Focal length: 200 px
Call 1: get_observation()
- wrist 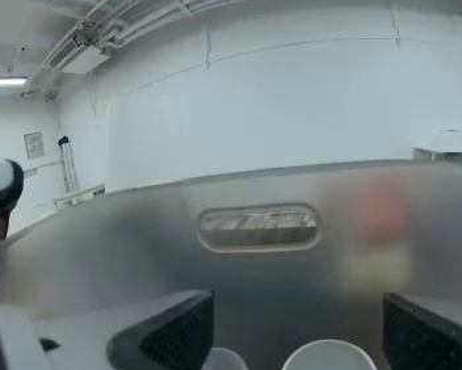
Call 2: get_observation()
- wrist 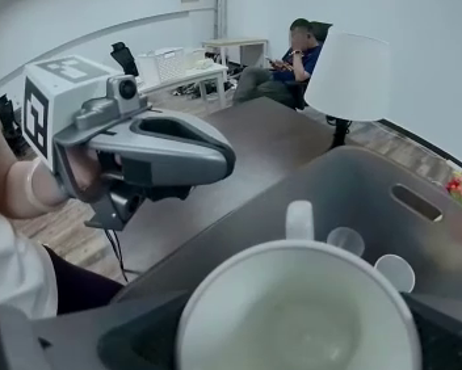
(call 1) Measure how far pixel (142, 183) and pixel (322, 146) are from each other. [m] It comes to 3.0 metres.
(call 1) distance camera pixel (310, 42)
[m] Close to 2.0 metres.
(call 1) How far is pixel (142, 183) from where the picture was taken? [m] Estimated at 3.5 metres.
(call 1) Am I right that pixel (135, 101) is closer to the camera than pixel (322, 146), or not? No.
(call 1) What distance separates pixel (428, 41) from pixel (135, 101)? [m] About 4.2 metres apart.
